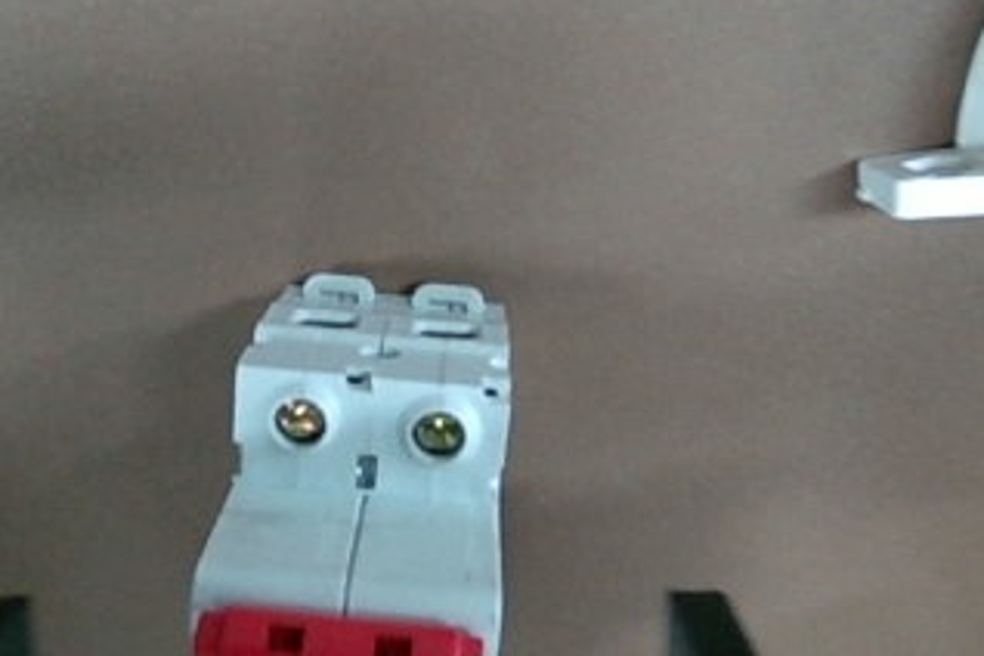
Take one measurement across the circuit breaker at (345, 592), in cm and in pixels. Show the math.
Actual span ≈ 3.5 cm
Edge pixels: (197, 578), (499, 608)
Span in pixels = sqrt((499 - 197)^2 + (608 - 578)^2) = 303 px
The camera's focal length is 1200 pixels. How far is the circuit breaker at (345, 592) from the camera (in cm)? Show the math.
Depth = focal length * actual span / span in pixels = 1200 * 3.5 / 303 = 13.9 cm
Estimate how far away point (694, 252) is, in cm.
19.0
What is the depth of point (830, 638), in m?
0.204
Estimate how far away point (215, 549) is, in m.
0.142
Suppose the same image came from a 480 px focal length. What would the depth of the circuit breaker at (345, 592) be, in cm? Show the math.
Depth = focal length * actual span / span in pixels = 480 * 3.5 / 303 = 5.5 cm
